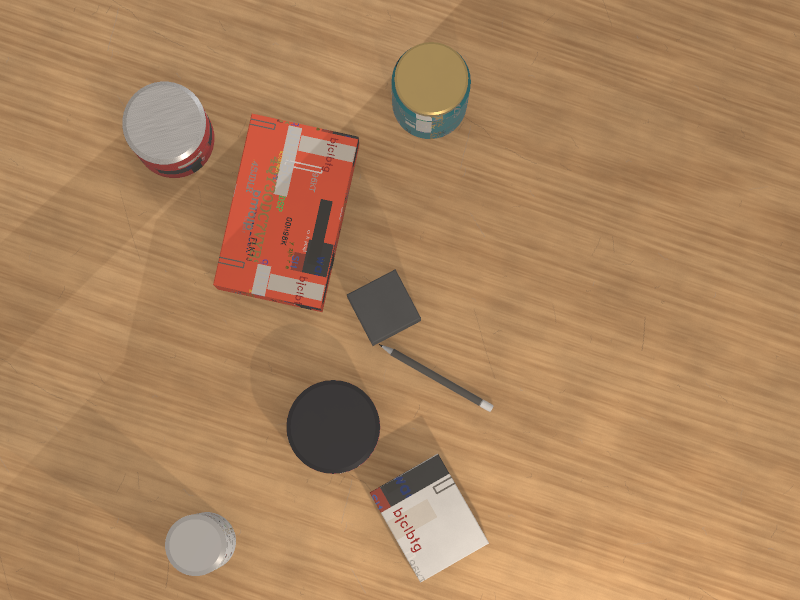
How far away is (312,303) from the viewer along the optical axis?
2217 millimetres

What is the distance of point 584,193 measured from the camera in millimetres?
2282

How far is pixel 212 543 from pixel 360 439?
7.25 inches

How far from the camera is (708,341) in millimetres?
2272

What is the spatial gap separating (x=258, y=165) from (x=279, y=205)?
41 millimetres

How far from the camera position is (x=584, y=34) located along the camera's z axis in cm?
229.2

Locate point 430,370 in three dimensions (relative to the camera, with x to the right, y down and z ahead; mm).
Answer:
(28, 65, 2264)

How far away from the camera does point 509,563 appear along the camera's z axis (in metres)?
2.258

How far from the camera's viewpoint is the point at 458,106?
216.2 centimetres

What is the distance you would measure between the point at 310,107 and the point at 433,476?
361 millimetres

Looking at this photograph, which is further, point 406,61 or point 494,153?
point 494,153

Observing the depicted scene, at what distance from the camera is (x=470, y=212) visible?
7.482 ft

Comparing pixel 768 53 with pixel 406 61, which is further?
pixel 768 53

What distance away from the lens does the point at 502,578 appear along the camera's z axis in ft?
7.404

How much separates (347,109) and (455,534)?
40.5cm

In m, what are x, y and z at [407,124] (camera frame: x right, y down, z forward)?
(0.007, -0.159, 2.232)
